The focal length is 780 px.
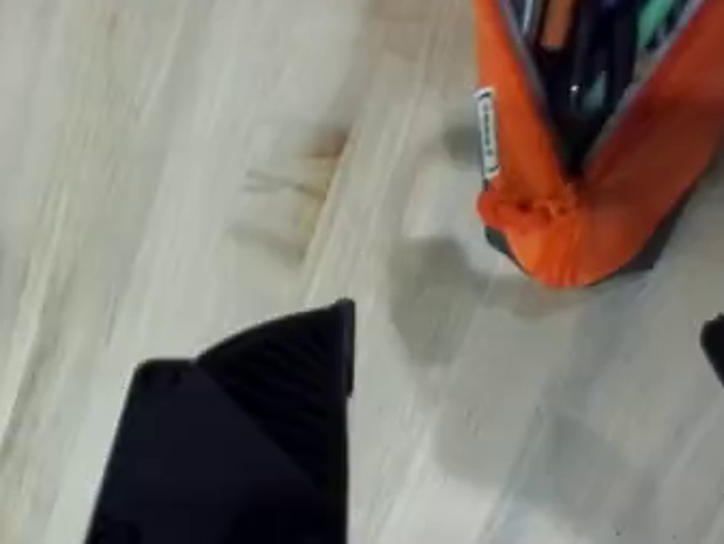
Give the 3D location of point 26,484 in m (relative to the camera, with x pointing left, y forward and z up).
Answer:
(0.200, 0.464, -0.127)

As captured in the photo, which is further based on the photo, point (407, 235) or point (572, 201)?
point (407, 235)

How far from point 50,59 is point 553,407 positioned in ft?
1.074

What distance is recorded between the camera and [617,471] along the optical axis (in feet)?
1.216

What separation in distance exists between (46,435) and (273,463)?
37.4 cm

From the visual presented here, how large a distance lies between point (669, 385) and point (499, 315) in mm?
83

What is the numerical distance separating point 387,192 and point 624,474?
176 millimetres

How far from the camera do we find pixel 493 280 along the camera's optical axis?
1.243 ft

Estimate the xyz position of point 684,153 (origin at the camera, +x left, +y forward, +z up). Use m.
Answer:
(-0.123, 0.301, 0.045)

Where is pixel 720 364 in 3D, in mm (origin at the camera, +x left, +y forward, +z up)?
(-87, 190, -22)

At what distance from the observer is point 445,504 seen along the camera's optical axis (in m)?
0.395

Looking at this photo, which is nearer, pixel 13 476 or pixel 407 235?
pixel 407 235

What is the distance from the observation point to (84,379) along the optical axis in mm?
447

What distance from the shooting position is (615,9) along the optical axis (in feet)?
1.047

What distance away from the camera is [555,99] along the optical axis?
32.6 cm

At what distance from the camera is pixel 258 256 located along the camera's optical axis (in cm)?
41.1

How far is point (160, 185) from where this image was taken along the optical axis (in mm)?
424

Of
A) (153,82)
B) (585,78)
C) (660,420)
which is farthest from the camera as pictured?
(153,82)

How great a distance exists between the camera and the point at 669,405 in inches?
14.25

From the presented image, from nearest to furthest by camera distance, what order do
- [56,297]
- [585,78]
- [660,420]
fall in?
[585,78], [660,420], [56,297]

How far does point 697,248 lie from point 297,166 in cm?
19.4

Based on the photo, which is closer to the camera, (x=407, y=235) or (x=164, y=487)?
(x=164, y=487)

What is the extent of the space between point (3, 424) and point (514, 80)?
0.363 metres
